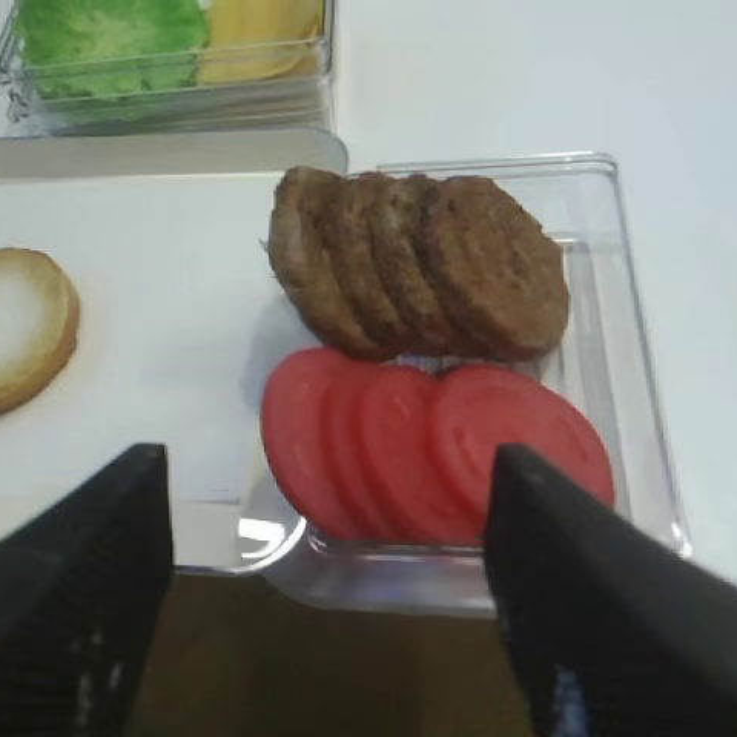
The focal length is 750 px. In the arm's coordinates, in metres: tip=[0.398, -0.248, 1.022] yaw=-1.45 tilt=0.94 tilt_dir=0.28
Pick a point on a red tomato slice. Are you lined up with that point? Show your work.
Red tomato slice: pixel (393, 407)
Spot straight below the gripper: (433, 677)
Gap right in the image ≈ -0.005 m
Gap up in the image ≈ 0.092 m
Image right, in the arm's axes = (cos(yaw), sin(yaw)) = (cos(-1.45), sin(-1.45)) = (0.121, -0.993)
Image up, in the arm's axes = (-sin(yaw), cos(yaw)) = (0.993, 0.121)
Move = gap right * image right + gap up * image up = -0.005 * (0.121, -0.993) + 0.092 * (0.993, 0.121) = (0.091, 0.016) m
New position = tip + move = (0.398, -0.248) + (0.091, 0.016) = (0.489, -0.232) m
Length of the move = sqrt(0.091^2 + 0.016^2) = 0.092 m
Lined up (within 0.02 m)? 0.092 >= 0.02, so no
